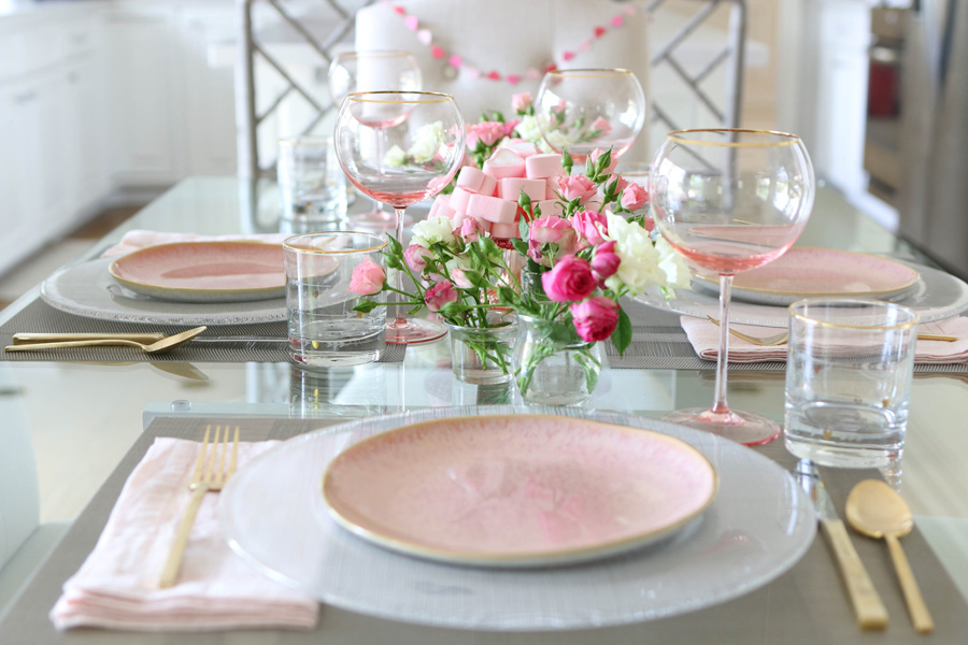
Q: How far does the pink tinted wine glass @ (729, 228) extend at its longest? Roughly is fine. Use a full sentence.
A: In real life, the pink tinted wine glass @ (729, 228) is about 20 cm long.
Q: Is the breadth of the pink linen napkin @ (145, 558) smaller than 20 cm?
A: yes
Q: Which is the bigger of the two objects in reality, the white charger plate @ (516, 596) or the pink ceramic plate @ (516, 489)? Use a full sentence.
A: Going by longest dimension, the larger of the white charger plate @ (516, 596) and the pink ceramic plate @ (516, 489) is the white charger plate.
